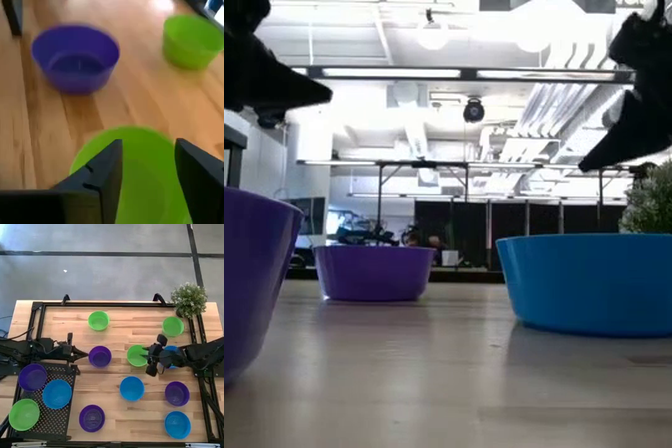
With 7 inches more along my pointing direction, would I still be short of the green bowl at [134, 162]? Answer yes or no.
No.
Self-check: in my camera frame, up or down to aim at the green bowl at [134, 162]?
Down.
